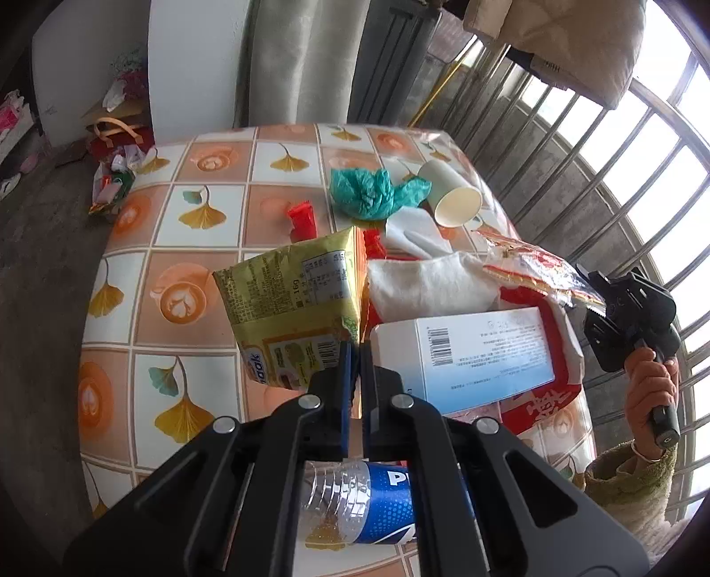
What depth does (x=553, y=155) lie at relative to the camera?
827 millimetres

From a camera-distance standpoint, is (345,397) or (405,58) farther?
(405,58)

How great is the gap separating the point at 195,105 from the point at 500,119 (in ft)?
4.335

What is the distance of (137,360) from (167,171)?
0.784 ft

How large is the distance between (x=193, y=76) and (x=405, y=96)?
2.192 ft

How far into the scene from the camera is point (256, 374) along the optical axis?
0.158 meters

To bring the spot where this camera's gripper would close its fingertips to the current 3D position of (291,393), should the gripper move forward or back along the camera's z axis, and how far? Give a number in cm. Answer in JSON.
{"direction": "forward", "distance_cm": 6.2}

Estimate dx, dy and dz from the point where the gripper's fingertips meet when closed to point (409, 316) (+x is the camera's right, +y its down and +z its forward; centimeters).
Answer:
(4.0, -1.0, 7.0)

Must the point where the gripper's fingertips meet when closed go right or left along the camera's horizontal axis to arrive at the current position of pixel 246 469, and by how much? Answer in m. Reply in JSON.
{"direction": "left", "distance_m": 0.033}

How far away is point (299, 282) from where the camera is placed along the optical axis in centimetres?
13.2

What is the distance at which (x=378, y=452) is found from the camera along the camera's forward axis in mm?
69

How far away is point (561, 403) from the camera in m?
0.185

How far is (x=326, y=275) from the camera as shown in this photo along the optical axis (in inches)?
5.12

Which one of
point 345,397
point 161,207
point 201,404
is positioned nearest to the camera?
point 345,397

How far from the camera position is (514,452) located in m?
0.056

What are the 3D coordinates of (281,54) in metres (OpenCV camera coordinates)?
(-0.188, -0.565, 0.481)

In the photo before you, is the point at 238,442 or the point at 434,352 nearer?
the point at 238,442

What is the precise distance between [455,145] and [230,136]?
48.6 cm

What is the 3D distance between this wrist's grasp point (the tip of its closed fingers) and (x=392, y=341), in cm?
4.9

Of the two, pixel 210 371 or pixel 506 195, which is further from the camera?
pixel 506 195

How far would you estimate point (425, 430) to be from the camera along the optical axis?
6.8cm

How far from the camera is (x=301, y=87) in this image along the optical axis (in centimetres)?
60.7

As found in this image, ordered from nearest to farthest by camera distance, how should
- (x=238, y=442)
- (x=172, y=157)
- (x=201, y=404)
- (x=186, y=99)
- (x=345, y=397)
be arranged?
(x=238, y=442), (x=345, y=397), (x=201, y=404), (x=172, y=157), (x=186, y=99)

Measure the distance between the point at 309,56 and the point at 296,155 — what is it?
0.459 m

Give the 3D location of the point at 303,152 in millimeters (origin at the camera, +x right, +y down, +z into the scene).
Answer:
(-76, -186, 355)

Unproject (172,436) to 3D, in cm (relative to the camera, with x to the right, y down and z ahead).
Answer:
(-13.4, 11.2, 14.2)

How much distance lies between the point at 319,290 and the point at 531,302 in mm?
203
